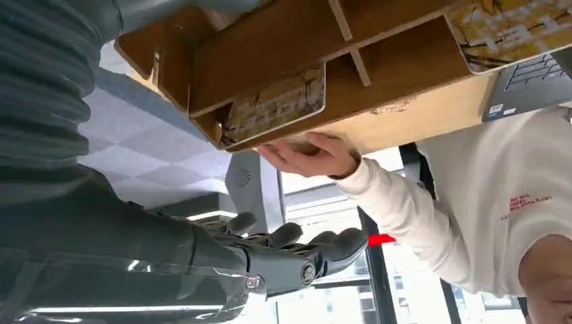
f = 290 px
Between the card at x=506, y=30 and the wooden tray at x=270, y=40, the nearer to the camera turns out to be the card.
The camera sees pixel x=414, y=118 at a depth of 47.0 cm.
As the crow flies, pixel x=132, y=146 to the wooden tray at x=270, y=40 is 233.8 cm.
The camera sees pixel x=237, y=60 at a depth of 16.3 cm.
The range from the camera to pixel x=166, y=195 is 351.1 cm.
The z-distance from the camera to pixel x=520, y=204 is 72.5 cm.
